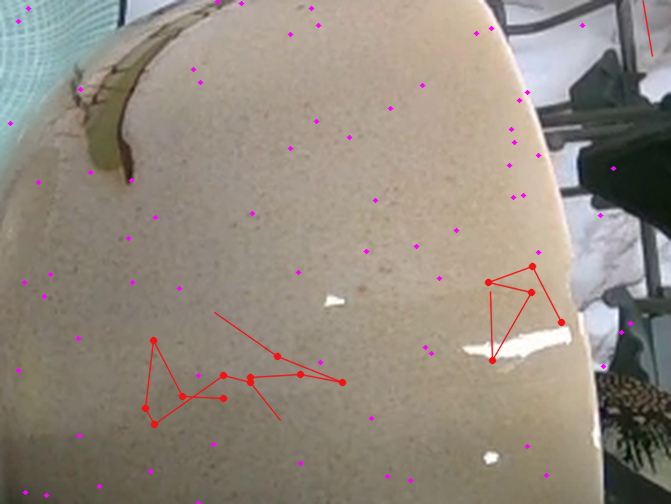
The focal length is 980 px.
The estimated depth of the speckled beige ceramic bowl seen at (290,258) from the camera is 9.7 cm.
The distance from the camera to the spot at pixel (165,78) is 10.5 cm.
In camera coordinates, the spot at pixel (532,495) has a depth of 9.6 cm.
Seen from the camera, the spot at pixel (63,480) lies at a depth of 10.0 cm.
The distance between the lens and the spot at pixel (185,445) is 9.6 cm.
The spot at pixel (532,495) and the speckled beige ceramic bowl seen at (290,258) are 3.3 cm apart.
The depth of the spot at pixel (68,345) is 9.9 cm.
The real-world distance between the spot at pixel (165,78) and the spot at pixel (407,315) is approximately 3.6 cm.
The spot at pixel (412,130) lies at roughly 10.0 cm from the camera.
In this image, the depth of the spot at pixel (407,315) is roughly 9.5 cm.
